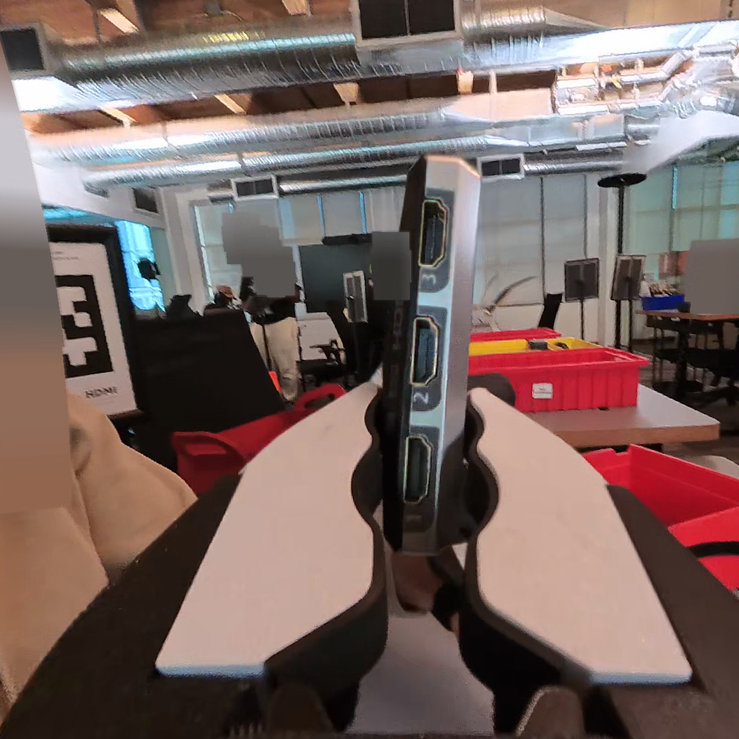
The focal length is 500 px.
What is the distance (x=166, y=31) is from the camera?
3777 millimetres

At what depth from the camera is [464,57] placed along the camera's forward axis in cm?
368.2

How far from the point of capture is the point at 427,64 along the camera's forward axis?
3733mm

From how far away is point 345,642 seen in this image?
6.6 centimetres

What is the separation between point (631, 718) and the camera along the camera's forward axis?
51 mm

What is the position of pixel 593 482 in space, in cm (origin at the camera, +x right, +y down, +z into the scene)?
(4.3, 2.2, 8.8)

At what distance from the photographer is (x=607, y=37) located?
3.500 metres

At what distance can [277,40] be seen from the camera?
3.660 meters

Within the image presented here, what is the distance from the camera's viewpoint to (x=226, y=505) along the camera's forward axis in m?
0.088

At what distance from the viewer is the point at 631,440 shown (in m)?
0.866
